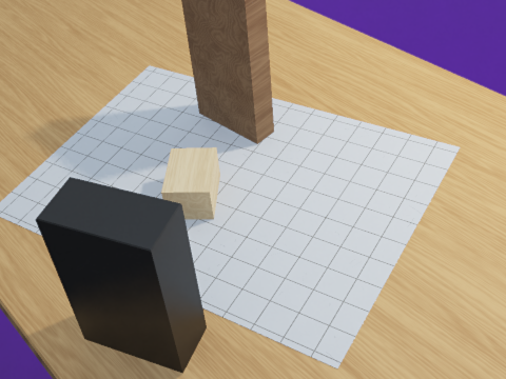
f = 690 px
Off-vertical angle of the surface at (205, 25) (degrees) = 0
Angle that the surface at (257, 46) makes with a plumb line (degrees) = 0
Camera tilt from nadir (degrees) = 46
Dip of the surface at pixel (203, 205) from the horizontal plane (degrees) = 90
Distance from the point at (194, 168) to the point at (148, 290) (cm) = 20
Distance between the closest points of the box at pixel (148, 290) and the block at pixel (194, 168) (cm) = 10
